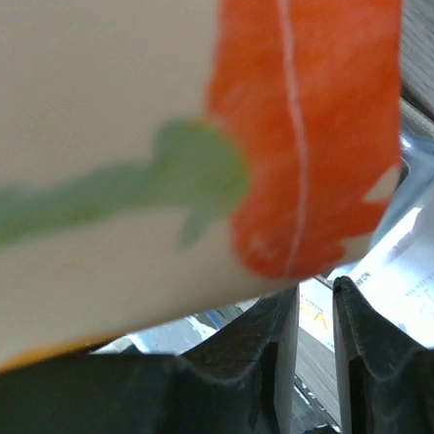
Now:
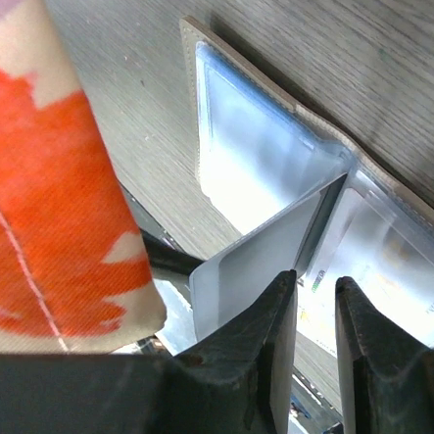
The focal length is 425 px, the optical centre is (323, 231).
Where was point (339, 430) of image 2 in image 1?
[327, 430]
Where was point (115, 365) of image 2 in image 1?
on the gripper
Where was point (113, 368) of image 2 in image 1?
on the gripper
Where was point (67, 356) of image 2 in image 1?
on the gripper
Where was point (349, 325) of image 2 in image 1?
on the gripper
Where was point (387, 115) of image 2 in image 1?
out of view
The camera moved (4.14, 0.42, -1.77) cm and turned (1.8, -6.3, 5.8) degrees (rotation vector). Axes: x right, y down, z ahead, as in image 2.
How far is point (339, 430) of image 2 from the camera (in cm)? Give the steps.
Match in image 1: (327, 430)
Lens distortion: small
With the camera's turn undone = (327, 430) rotated by (-1.8, 6.3, -5.8) degrees = (396, 445)
Shift in x = 396 − 339 = 57 px
Pixels from centre = 396 − 323 = 73 px
Depth = (focal length × move right − pixels from centre × move ahead) ÷ shift = (425 × 4.14 − 73 × (-1.77)) ÷ 57 = (1759.5 − (-129.21)) ÷ 57 = 1888.71 ÷ 57 = 33.1 cm
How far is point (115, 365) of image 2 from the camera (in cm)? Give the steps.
Match in image 1: it moves with the camera, so can't triangulate
Depth ≈ 3.4 cm
